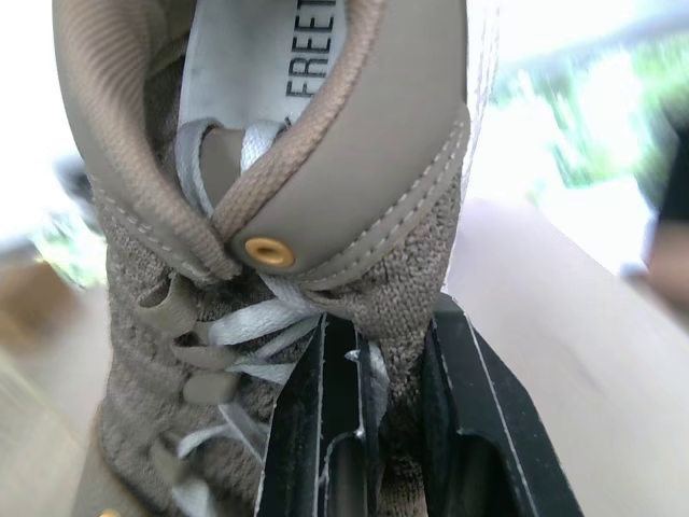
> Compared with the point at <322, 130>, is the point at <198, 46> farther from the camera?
Yes
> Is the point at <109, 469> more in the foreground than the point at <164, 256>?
No
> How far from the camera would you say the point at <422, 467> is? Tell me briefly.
It's 0.072 metres away.
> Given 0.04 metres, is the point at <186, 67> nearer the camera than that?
No
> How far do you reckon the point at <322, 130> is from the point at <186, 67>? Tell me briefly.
Approximately 0.041 metres.
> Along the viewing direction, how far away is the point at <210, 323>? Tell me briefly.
0.080 metres or so.
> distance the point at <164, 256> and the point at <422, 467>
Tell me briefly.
approx 0.055 metres
